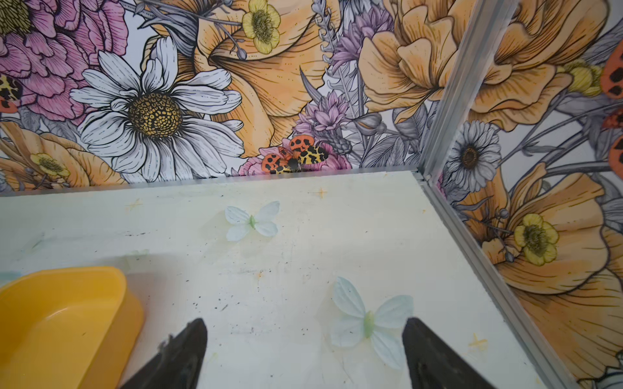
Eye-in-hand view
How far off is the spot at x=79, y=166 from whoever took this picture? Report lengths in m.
approx. 0.49 m
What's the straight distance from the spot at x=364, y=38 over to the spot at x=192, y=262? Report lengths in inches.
approx. 17 in
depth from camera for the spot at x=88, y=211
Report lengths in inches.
approx. 17 in
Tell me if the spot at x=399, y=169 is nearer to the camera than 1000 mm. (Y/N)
Y
